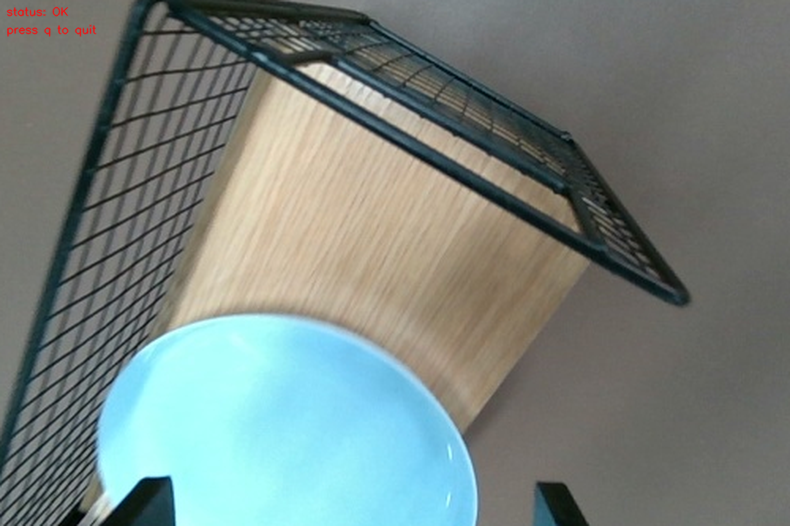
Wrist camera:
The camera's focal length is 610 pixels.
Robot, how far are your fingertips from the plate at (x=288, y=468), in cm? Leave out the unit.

15

